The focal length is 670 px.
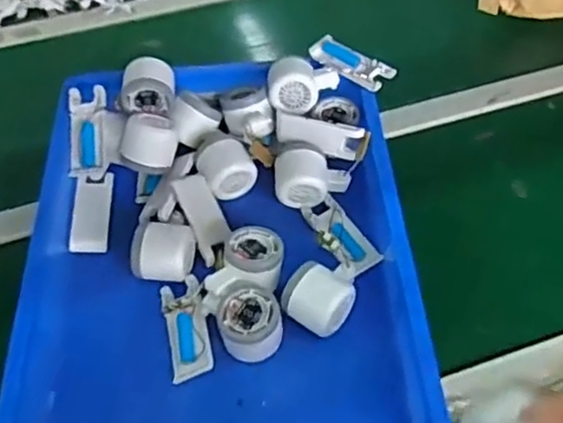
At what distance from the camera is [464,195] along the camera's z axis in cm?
78.8

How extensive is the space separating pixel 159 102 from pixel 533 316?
0.48 meters

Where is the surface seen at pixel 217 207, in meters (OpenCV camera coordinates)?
(-0.070, -0.005, 0.735)

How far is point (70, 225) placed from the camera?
0.73 meters

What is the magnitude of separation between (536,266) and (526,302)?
0.137 feet

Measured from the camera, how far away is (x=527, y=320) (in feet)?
2.33

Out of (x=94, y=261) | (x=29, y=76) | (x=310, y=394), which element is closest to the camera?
(x=310, y=394)

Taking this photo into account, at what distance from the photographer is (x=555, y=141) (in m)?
0.76

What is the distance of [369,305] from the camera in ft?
2.17

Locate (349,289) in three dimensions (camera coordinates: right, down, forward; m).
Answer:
(0.065, 0.074, 0.636)

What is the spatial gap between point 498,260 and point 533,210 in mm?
69

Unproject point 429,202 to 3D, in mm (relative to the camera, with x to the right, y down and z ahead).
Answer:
(180, -11, 801)

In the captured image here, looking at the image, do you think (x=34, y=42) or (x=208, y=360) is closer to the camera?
(x=208, y=360)

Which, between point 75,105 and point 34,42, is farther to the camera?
point 34,42

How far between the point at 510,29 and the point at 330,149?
38.5cm

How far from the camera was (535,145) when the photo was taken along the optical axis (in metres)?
0.77

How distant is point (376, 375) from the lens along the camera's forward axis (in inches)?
24.45

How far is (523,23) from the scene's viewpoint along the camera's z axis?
94.5 centimetres

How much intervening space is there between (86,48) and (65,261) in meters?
0.36

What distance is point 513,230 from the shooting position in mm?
748

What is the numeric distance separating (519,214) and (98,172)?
485 millimetres

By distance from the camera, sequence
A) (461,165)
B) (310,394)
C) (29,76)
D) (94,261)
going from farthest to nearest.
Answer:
(29,76)
(461,165)
(94,261)
(310,394)

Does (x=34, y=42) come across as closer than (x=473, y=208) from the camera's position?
No
